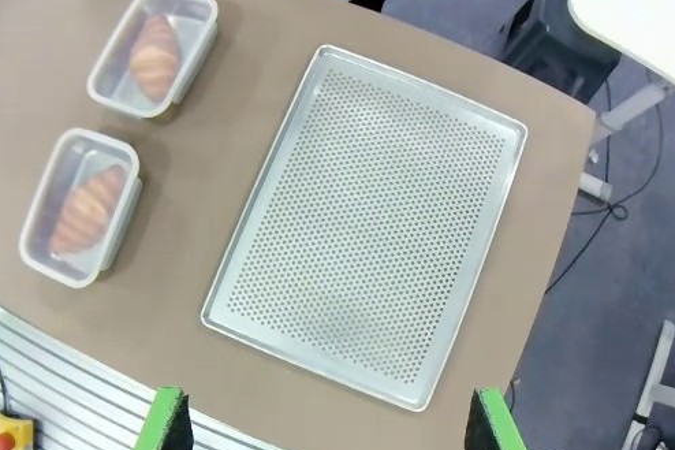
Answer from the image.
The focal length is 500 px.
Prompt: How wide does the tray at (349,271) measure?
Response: Roughly 12.1 inches.

